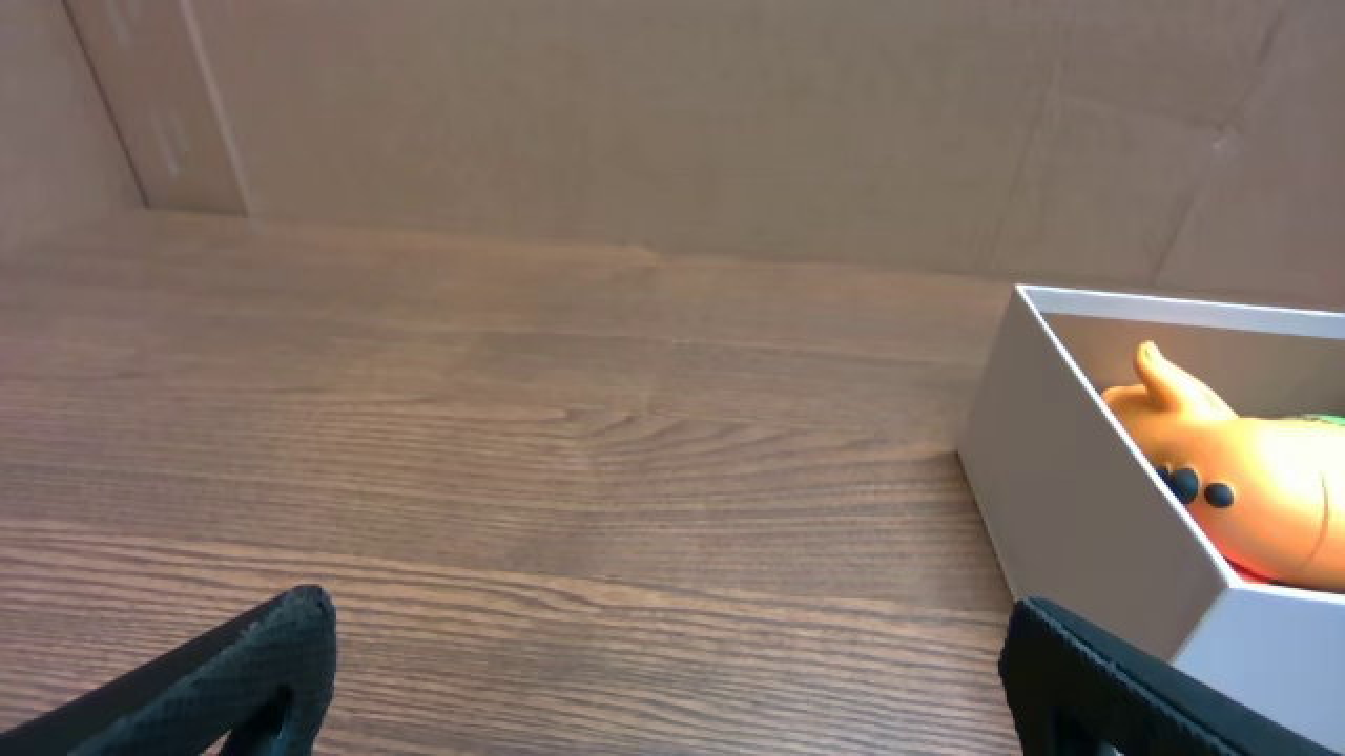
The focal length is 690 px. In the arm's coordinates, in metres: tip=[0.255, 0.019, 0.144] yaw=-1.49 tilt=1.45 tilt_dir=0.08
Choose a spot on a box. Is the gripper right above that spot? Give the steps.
Box: pixel (1104, 549)
Spot straight below the gripper: below the image
Offset right in the image ≈ 0.154 m
Offset up in the image ≈ 0.103 m
Image right, in the arm's axes = (cos(yaw), sin(yaw)) = (cos(-1.49), sin(-1.49)) = (0.081, -0.997)
Image up, in the arm's axes = (-sin(yaw), cos(yaw)) = (0.997, 0.081)
Move = offset right × image right + offset up × image up = 0.154 × (0.081, -0.997) + 0.103 × (0.997, 0.081) = (0.115, -0.145) m
New position = tip + move = (0.255, 0.019) + (0.115, -0.145) = (0.370, -0.126) m
Length of the move = √(0.115² + (-0.145)²) = 0.185 m
Lined up (within 0.02 m)? 0.185 ≥ 0.02, so no
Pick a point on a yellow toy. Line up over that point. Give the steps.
Yellow toy: pixel (1249, 469)
Spot straight below the gripper: below the image
Offset right in the image ≈ 0.202 m
Offset up in the image ≈ 0.118 m
Image right, in the arm's axes = (cos(yaw), sin(yaw)) = (cos(-1.49), sin(-1.49)) = (0.081, -0.997)
Image up, in the arm's axes = (-sin(yaw), cos(yaw)) = (0.997, 0.081)
Move = offset right × image right + offset up × image up = 0.202 × (0.081, -0.997) + 0.118 × (0.997, 0.081) = (0.134, -0.192) m
New position = tip + move = (0.255, 0.019) + (0.134, -0.192) = (0.389, -0.173) m
Length of the move = √(0.134² + (-0.192)²) = 0.234 m
Lined up before moving (within 0.02 m)? 0.234 ≥ 0.02, so no
